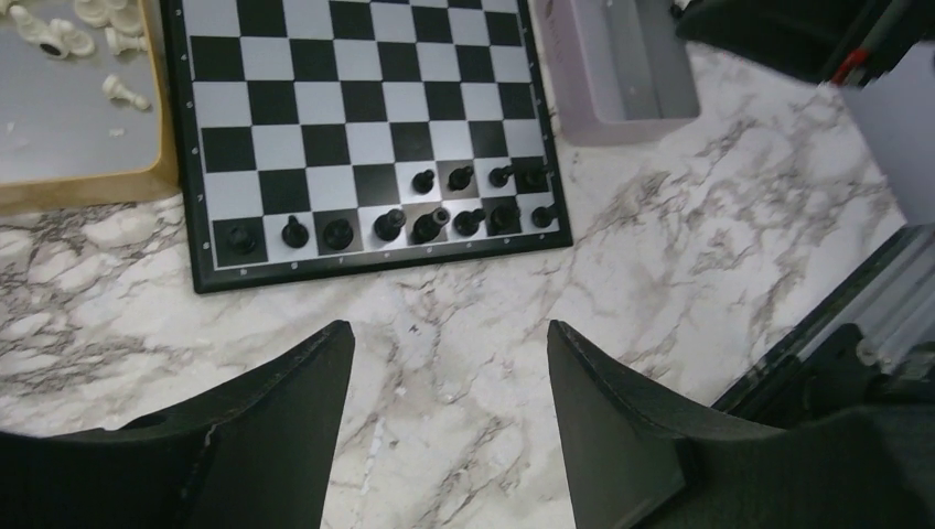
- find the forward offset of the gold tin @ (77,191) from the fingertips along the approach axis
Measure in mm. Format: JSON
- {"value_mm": 131}
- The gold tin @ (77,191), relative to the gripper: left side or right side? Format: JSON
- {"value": "left"}
